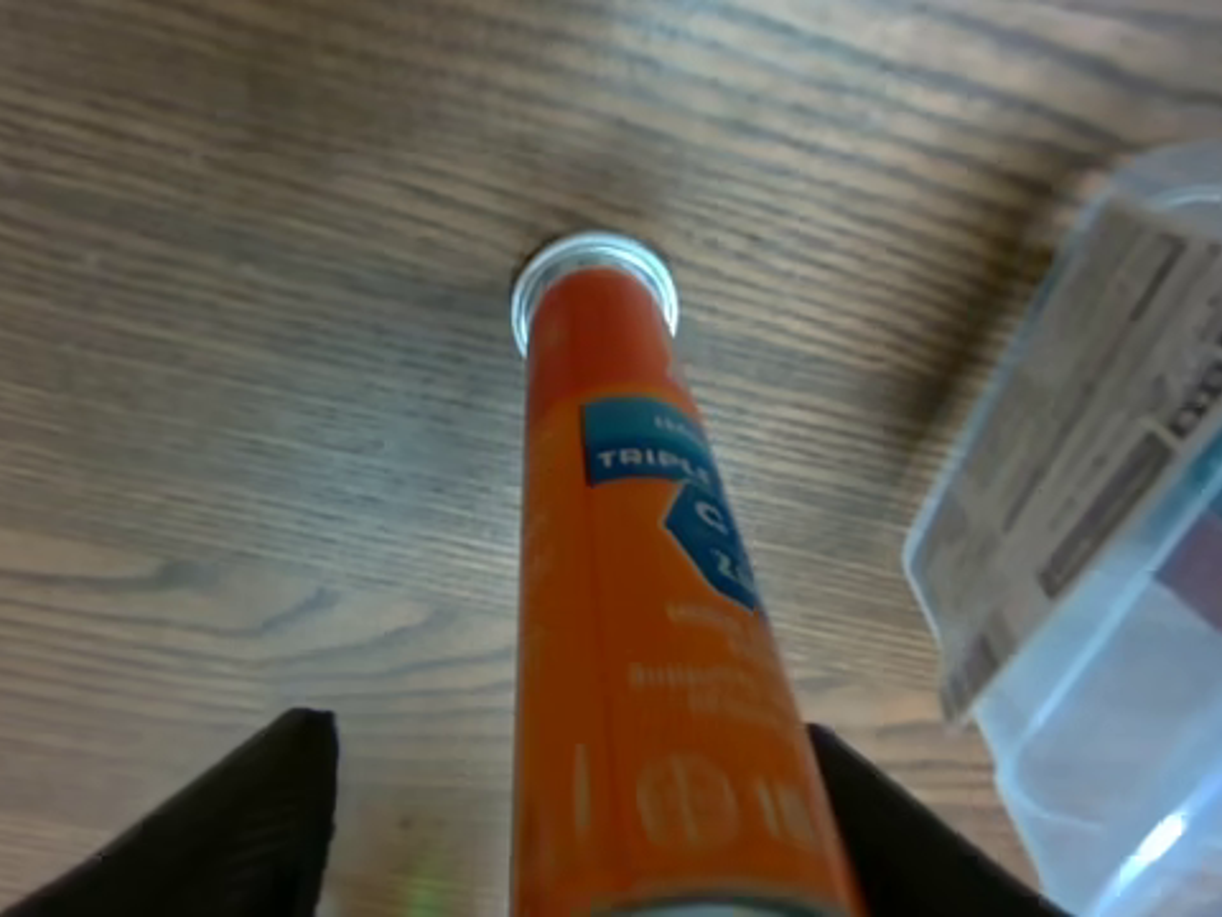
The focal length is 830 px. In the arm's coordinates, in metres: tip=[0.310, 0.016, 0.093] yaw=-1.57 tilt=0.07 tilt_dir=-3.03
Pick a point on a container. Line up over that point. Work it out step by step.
Container: pixel (1136, 546)
Going straight down, the gripper lands at: (547, 380)
Gap right in the picture ≈ 0.088 m
Gap up in the picture ≈ 0.006 m (as if seen from straight overhead; perspective puts the point's pixel below the landing spot)
Picture right, in the arm's axes = (cos(yaw), sin(yaw)) = (cos(-1.57), sin(-1.57)) = (0.001, -1.000)
Picture up, in the arm's axes = (-sin(yaw), cos(yaw)) = (1.000, 0.001)
Move = gap right × picture right + gap up × picture up = 0.088 × (0.001, -1.000) + 0.006 × (1.000, 0.001) = (0.006, -0.088) m
Target = tip + move = (0.310, 0.016) + (0.006, -0.088) = (0.316, -0.072) m
Length of the move = √(0.006² + (-0.088)²) = 0.088 m
Lined up to begin with (within 0.02 m)? 0.088 ≥ 0.02, so no
